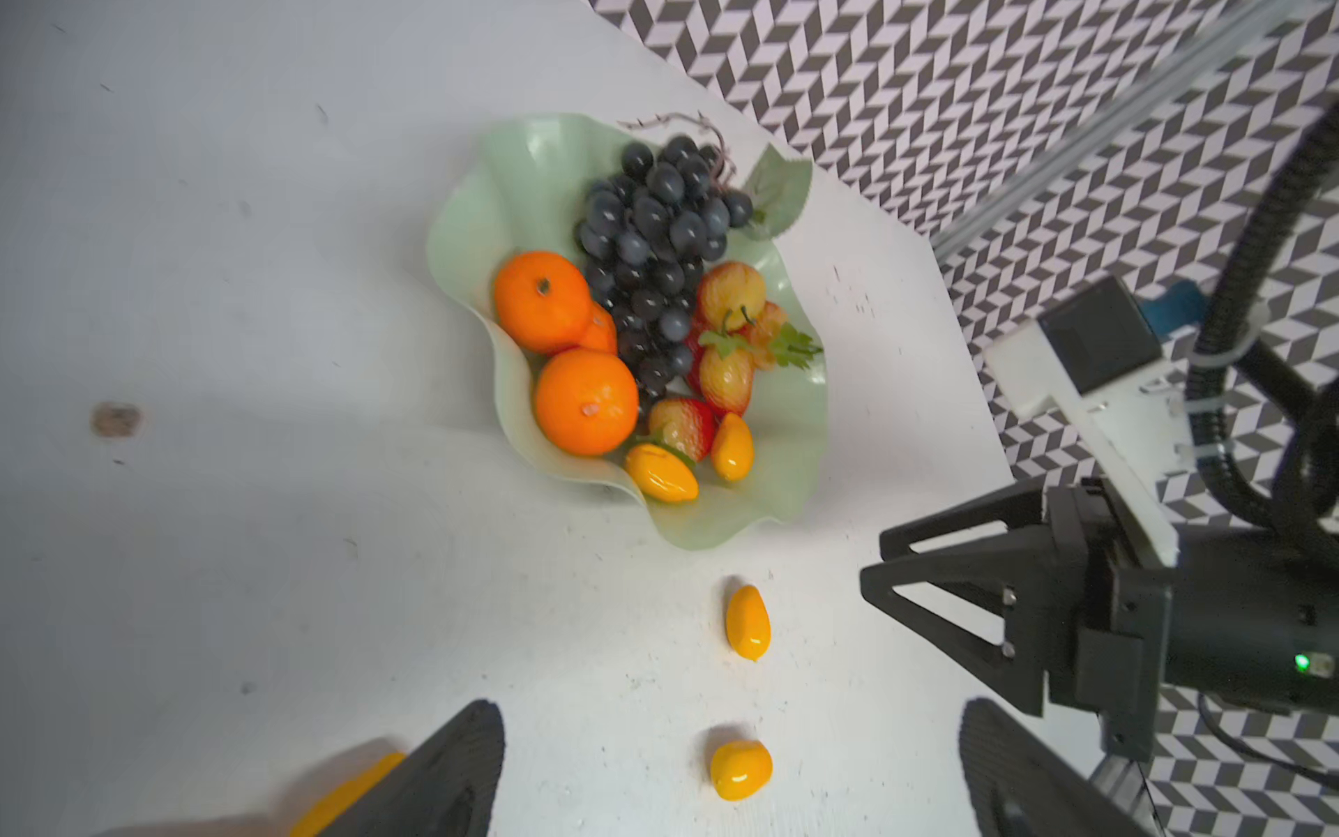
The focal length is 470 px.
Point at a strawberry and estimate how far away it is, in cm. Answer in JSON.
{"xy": [681, 425], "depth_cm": 25.9}
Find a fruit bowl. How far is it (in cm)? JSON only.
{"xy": [513, 207], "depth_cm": 22.2}
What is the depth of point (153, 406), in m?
0.159
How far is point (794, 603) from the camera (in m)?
0.317
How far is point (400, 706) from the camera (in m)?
0.174
